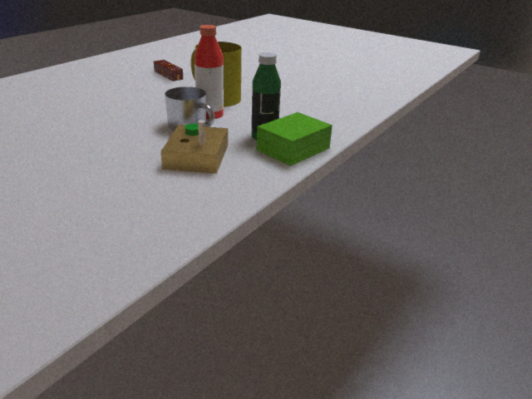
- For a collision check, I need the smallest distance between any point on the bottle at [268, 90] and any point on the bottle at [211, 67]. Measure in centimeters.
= 9.6
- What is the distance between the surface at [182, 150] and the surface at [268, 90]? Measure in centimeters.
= 18.6
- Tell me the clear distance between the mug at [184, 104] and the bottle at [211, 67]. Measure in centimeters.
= 0.6
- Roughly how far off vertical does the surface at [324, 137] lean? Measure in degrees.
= 0
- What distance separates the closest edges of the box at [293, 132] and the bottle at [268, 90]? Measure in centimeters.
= 0.9
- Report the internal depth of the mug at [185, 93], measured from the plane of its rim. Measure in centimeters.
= 5.8
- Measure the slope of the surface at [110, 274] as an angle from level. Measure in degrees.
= 0
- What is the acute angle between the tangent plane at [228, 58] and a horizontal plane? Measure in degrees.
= 90
